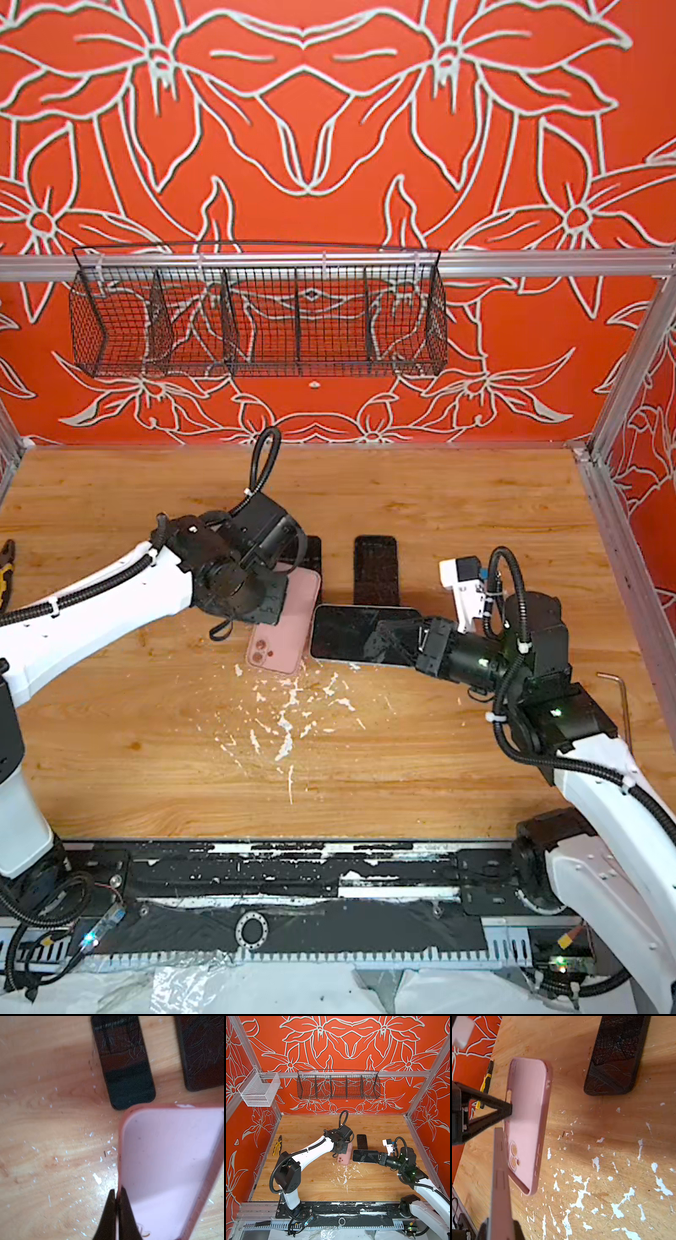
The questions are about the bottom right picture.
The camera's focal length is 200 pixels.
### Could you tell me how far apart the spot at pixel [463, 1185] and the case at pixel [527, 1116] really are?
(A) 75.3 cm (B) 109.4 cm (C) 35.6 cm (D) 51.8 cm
D

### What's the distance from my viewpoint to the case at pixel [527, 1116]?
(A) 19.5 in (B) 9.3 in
B

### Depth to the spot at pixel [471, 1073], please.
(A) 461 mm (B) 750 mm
B

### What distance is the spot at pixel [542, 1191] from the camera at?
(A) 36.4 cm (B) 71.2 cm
A

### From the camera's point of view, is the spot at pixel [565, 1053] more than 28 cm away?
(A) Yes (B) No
A

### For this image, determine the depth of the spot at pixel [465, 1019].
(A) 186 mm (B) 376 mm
A

